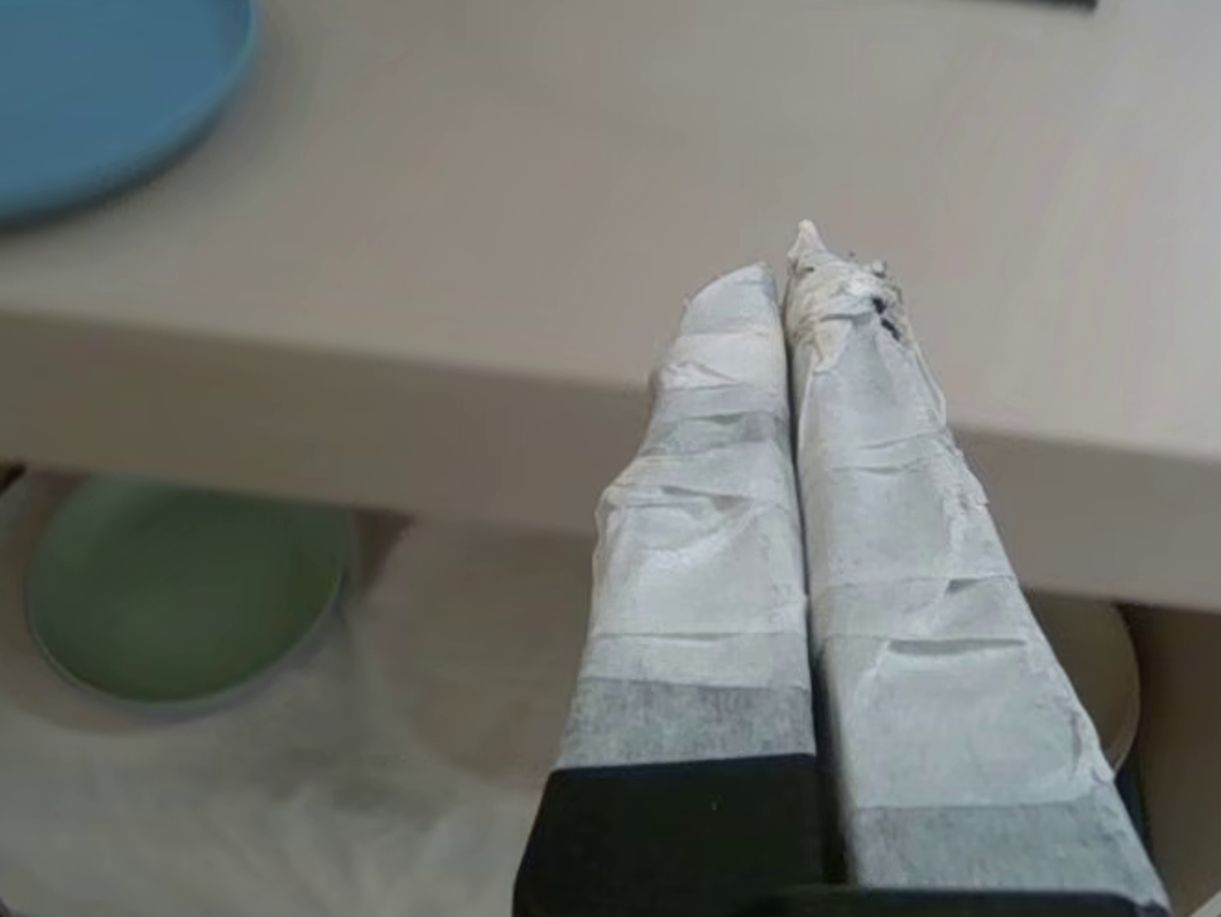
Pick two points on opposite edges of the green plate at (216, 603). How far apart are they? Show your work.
True span ≈ 18.8 cm
Endpoints: (29, 575), (321, 620)
Span in the image = sqrt((321 - 29)^2 + (620 - 575)^2) = 295 px
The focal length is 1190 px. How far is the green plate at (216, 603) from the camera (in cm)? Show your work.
Depth = focal length * true span / span in the image = 1190 * 18.8 / 295 = 75.8 cm
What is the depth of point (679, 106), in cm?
46.6
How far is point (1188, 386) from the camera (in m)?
0.388
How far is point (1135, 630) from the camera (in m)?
0.807
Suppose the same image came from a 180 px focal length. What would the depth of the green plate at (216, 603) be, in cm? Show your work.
Depth = focal length * true span / span in the image = 180 * 18.8 / 295 = 11.5 cm
